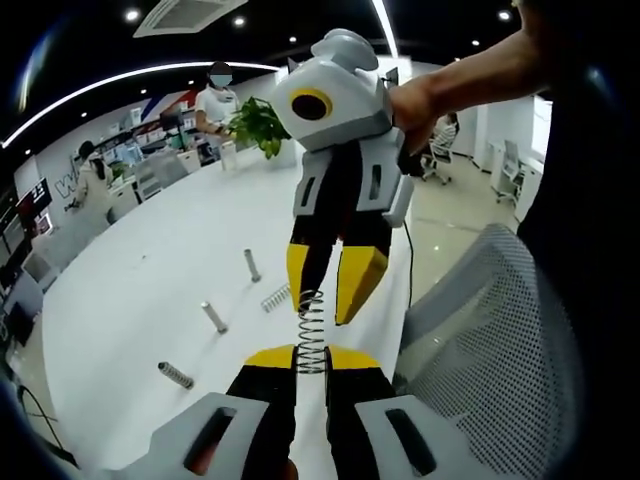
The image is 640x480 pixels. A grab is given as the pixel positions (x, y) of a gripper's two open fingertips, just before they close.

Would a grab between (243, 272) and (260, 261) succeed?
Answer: Yes

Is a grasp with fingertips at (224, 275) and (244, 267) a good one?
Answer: No

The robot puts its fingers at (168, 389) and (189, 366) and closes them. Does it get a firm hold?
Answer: Yes

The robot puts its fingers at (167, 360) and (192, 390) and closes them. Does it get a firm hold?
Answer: Yes

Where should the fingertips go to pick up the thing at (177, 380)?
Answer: [[168, 360], [187, 394]]

